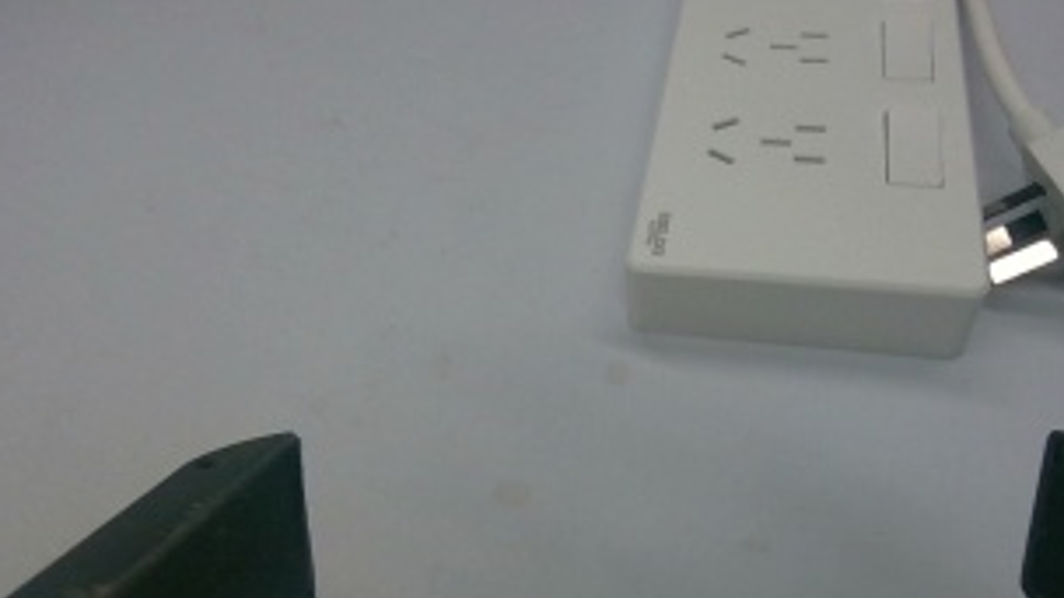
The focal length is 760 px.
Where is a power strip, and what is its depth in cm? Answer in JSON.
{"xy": [810, 246], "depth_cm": 18.5}
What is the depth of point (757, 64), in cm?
22.6
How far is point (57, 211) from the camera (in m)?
0.257
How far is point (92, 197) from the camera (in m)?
0.260
